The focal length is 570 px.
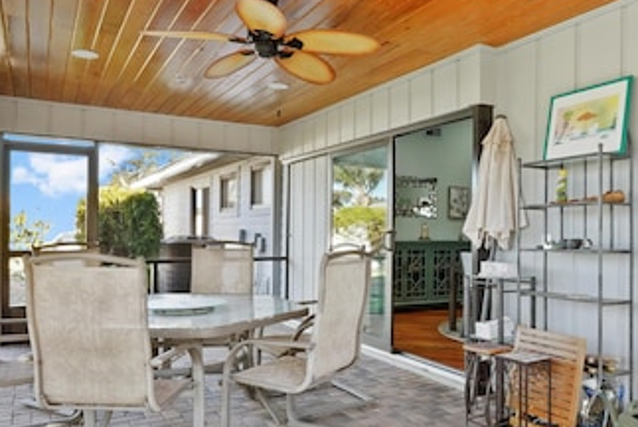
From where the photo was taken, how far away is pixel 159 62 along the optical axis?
4940 millimetres

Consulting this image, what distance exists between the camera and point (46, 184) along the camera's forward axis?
21.3 ft

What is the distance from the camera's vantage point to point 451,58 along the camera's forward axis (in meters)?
4.54

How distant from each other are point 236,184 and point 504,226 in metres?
5.68

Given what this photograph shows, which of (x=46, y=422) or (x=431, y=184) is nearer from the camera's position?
(x=46, y=422)

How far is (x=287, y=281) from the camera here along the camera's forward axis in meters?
7.23

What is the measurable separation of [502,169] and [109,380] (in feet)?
9.02

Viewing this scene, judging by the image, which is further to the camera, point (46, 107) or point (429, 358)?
point (46, 107)

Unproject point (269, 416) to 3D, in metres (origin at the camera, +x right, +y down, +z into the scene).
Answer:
(-0.31, 1.31, 3.63)

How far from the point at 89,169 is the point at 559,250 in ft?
17.1

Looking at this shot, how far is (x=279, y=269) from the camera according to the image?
7.38m

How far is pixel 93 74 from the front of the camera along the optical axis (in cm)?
539

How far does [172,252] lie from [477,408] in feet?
16.4

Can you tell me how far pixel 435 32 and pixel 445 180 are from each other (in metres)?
4.86

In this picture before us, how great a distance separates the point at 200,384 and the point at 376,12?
97.5 inches

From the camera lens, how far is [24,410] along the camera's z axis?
389 centimetres

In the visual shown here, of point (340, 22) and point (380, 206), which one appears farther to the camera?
point (380, 206)

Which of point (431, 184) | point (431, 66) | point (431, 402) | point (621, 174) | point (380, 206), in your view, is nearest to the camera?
point (621, 174)

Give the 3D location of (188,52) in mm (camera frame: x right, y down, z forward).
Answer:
(-966, -1204, 4619)

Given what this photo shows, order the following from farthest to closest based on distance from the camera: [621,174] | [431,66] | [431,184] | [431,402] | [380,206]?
[431,184] → [380,206] → [431,66] → [431,402] → [621,174]

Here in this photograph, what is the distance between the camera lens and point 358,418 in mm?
3576

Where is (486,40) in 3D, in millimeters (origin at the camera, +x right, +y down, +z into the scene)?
(1222, -1222, 4158)

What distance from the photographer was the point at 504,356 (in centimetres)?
303
